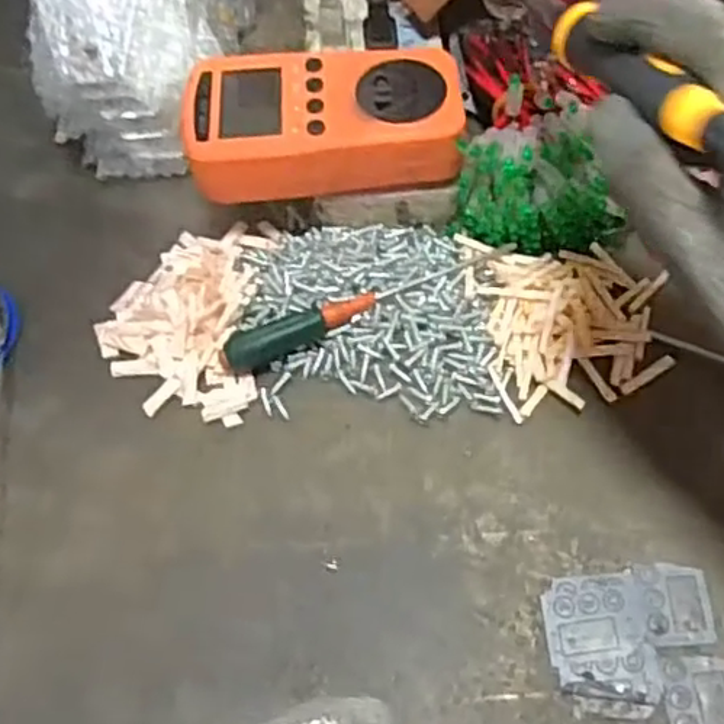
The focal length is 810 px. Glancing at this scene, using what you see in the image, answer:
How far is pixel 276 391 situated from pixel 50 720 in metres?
0.16

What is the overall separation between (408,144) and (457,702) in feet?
0.79

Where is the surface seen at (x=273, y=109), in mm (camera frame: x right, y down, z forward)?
(-38, -117, 388)

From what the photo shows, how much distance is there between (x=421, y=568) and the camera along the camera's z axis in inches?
13.28

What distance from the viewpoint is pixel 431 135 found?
0.37m

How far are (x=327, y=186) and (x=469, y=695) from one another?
23.4 centimetres

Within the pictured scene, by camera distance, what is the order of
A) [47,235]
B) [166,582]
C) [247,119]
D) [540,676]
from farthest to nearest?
[47,235], [247,119], [166,582], [540,676]

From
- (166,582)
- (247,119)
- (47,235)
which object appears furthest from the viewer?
(47,235)

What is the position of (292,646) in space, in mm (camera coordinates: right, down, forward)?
(-26, 115, 330)

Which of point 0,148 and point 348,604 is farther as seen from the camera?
point 0,148

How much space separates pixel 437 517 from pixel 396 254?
0.434 ft

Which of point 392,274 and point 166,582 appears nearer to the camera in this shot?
point 166,582

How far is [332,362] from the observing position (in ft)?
1.27

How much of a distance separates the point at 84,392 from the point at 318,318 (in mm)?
113

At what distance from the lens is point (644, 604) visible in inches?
12.57

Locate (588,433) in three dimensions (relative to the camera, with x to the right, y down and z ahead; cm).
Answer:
(10.5, 3.3, 36.1)

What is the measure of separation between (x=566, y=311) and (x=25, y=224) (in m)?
0.29

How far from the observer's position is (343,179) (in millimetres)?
387

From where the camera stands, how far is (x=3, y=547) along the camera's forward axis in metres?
0.35

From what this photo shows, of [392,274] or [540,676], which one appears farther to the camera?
[392,274]

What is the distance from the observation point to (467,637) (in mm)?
322

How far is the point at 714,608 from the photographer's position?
0.32 metres

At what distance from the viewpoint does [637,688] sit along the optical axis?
0.994ft
